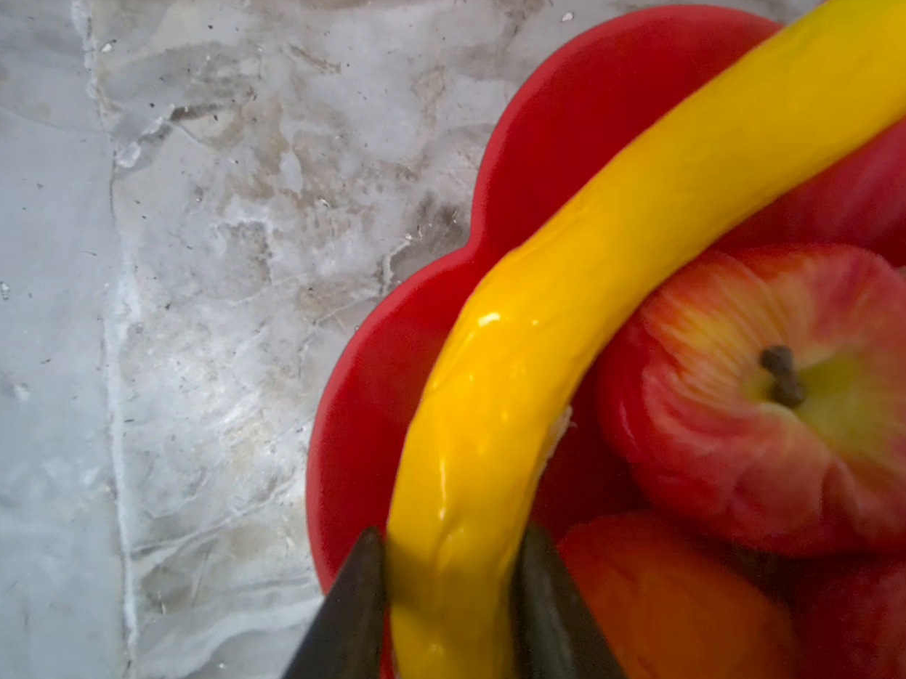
Q1. The red apple @ (785, 399) is the target. How far do I shift sideways and vertically to align in mm?
A1. 61 to the right; 28 up

Q2. Estimate how far the yellow banana @ (671, 181) sits to the left or right of the gripper tips. Give it in mm.
A2. 37 to the right

Q3. Is the red flower-shaped plate @ (596, 67) less than 150 mm from the gripper's fingertips?
A3. yep

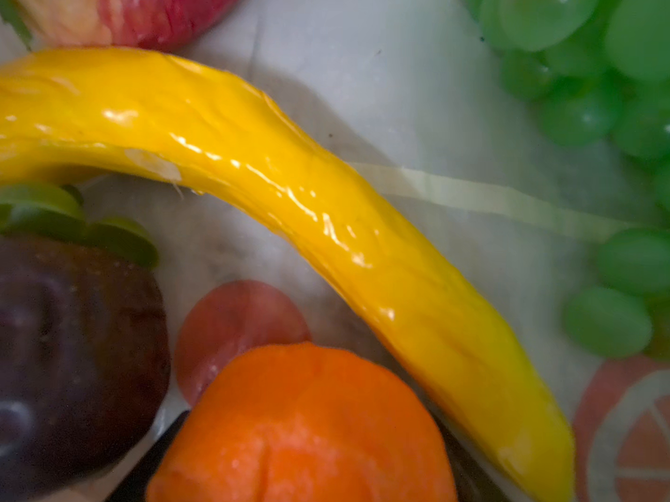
Q4. The red apple @ (125, 1) is the target. How far do I shift sideways and vertically to align in mm?
A4. 45 to the left; 103 up

Q5. Estimate how far the dark purple fruit @ (8, 347) sits to the left or right of the gripper tips. Give it in mm.
A5. 49 to the left

Q6. Is the yellow banana @ (252, 176) less than 97 mm from the gripper's fingertips?
A6. yep

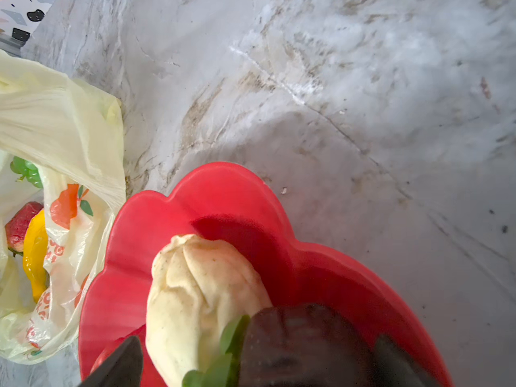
Q7. Estimate how far the pear @ (198, 293) sits to the left or right of the gripper tips. Give it in mm.
A7. 28 to the left

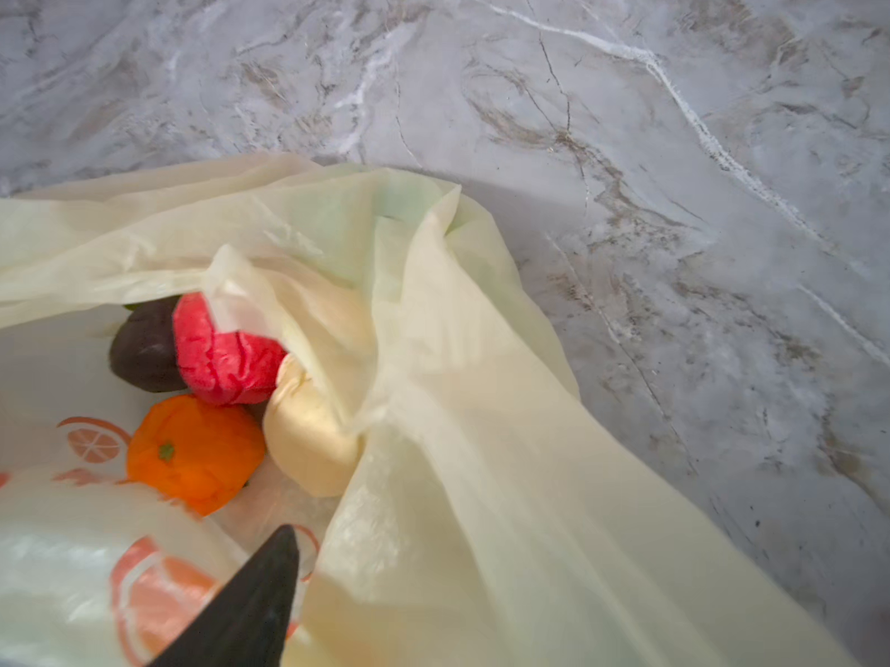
Q8. Estimate how far the orange @ (196, 451) sits to the left or right of the gripper tips. Give it in mm.
A8. 130 to the left

